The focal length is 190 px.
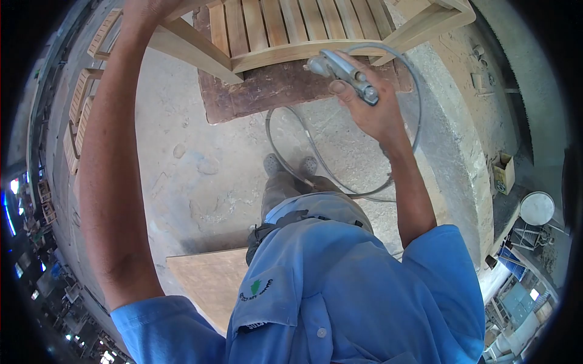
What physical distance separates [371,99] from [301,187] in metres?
0.84

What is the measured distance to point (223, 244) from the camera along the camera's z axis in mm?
1444

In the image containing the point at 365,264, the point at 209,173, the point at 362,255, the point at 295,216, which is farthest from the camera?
the point at 209,173

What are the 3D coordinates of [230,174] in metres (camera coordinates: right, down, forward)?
(-0.423, -0.111, 1.246)

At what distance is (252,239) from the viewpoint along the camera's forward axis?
0.55 m

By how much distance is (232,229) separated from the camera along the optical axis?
140.6cm

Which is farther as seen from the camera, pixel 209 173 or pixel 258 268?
pixel 209 173

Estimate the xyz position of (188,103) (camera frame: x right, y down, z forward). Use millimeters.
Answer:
(-740, -627, 1089)

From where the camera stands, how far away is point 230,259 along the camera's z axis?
1171 mm

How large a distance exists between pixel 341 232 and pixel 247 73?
52.6 centimetres

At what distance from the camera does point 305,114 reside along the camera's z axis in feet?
3.64

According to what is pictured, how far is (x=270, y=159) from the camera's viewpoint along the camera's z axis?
3.852 ft

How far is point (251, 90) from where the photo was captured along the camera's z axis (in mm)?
514

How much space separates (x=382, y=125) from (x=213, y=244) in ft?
5.09

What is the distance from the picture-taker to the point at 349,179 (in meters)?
1.26

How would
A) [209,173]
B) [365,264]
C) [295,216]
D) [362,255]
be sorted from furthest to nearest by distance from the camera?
[209,173]
[295,216]
[362,255]
[365,264]

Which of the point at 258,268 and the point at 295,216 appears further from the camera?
the point at 295,216

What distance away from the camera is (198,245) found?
145.8 cm

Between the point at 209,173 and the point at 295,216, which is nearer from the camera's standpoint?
the point at 295,216

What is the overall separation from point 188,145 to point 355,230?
4.166 ft

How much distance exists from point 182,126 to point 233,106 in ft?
2.87

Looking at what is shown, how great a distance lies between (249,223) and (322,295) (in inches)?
48.67

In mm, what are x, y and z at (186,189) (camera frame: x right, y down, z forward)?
(-806, -12, 1285)
